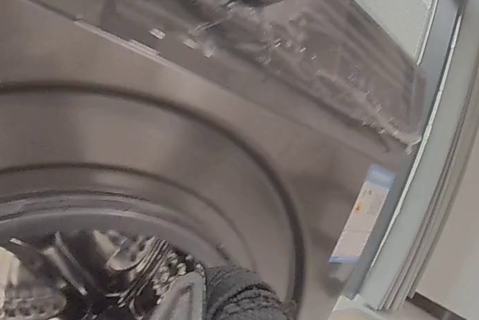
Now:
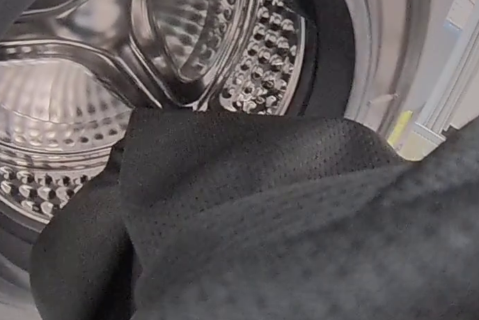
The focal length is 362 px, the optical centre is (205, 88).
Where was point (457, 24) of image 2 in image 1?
[347, 257]
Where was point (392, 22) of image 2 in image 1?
[268, 270]
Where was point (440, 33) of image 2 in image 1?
[328, 269]
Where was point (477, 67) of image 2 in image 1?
[437, 237]
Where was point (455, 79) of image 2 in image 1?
[414, 252]
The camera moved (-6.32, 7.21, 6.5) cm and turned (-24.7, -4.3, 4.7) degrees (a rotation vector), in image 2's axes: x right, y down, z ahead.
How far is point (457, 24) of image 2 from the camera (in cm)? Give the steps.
Same point in image 1: (347, 257)
Lens distortion: too large to triangulate
Depth by eye ≈ 32.0 cm
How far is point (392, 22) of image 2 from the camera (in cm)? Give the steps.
Same point in image 1: (268, 270)
Lens distortion: too large to triangulate
Depth by eye ≈ 27.3 cm
